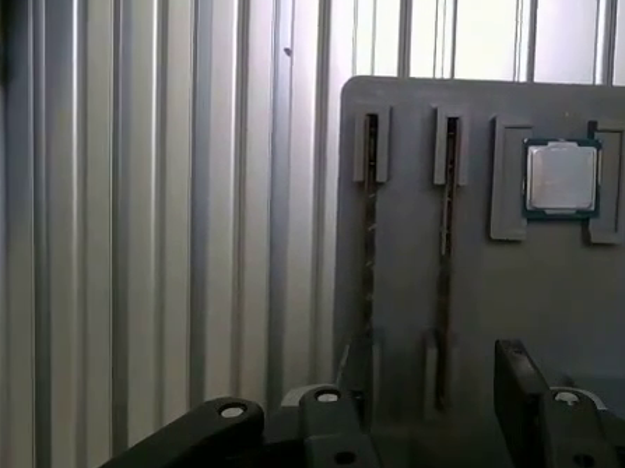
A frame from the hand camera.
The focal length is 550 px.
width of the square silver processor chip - 3.3 cm
